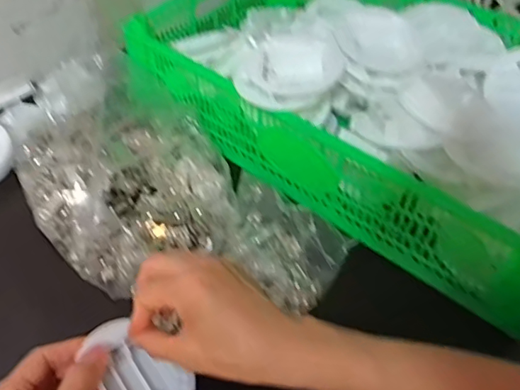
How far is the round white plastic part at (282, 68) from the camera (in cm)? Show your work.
Edges: (232, 75), (343, 74)
Physical size ≈ 10.5 cm
Size in the image = √((343 - 232)² + (75 - 74)²) = 111 px
Focal length ≈ 520 px
Distance from the camera = focal length × physical size / size in the image = 520 × 10.5 / 111 = 49.2 cm
